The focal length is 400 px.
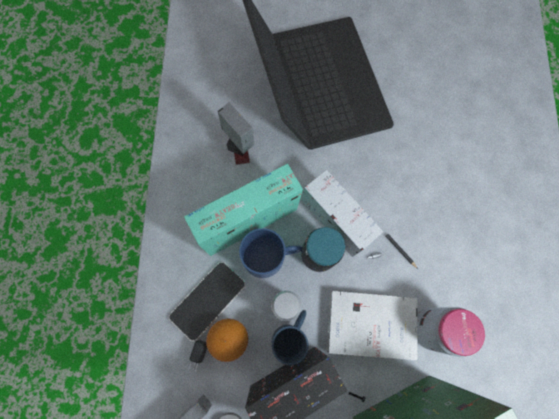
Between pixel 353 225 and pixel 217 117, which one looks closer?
pixel 353 225

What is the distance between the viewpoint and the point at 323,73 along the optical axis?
96.5 cm

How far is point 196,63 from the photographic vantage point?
97.5 cm

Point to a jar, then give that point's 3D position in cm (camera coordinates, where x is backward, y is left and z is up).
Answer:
[450, 331], at (-69.5, -30.3, -21.6)

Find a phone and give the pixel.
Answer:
[207, 301]

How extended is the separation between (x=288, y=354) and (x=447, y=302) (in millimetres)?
359

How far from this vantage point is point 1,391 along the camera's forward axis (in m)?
1.516

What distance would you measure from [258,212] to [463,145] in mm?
552

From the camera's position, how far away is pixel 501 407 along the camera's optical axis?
54.6 centimetres

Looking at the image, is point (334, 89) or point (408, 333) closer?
point (408, 333)

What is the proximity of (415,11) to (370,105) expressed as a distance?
0.317 metres

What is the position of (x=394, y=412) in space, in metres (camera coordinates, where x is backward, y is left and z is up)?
(-0.707, -0.207, -0.364)

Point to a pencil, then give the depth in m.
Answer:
[401, 250], 0.865 m

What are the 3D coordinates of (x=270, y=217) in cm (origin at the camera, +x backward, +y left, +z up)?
(-81.7, 1.8, -1.6)

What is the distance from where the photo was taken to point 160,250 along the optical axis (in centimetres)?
86.1

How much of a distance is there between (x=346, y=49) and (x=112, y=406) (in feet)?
4.854

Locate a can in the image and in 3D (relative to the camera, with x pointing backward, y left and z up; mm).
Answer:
(286, 305), at (-709, -13, -171)

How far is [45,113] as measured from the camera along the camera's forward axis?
5.894 ft

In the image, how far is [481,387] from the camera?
2.651 feet

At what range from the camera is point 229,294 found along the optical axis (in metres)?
0.834

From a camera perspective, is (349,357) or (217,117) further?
(217,117)
